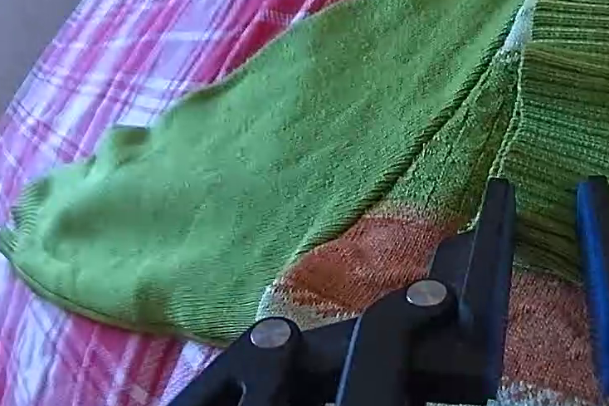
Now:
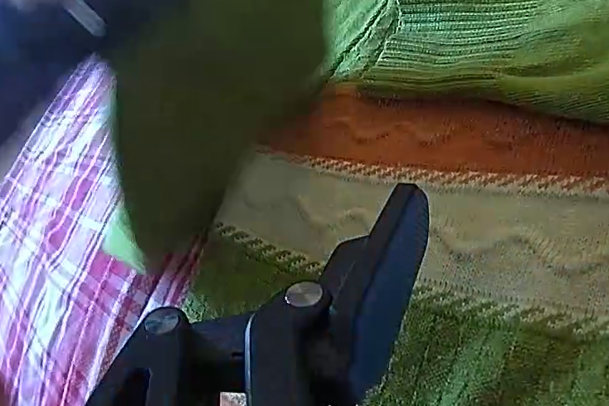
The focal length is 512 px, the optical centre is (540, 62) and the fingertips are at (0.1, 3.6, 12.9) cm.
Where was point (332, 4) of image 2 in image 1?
[388, 22]
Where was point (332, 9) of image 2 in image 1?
[388, 31]
